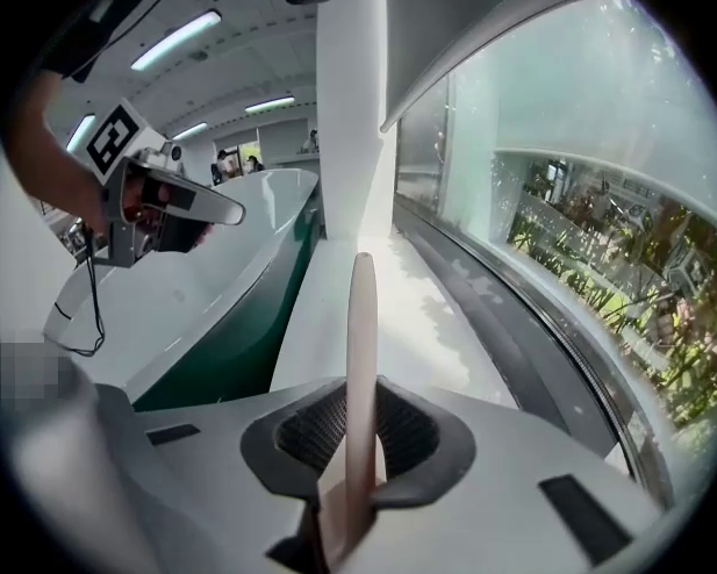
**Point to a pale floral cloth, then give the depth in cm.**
Not in the image.

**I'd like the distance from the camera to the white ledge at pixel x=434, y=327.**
~24.4 cm.

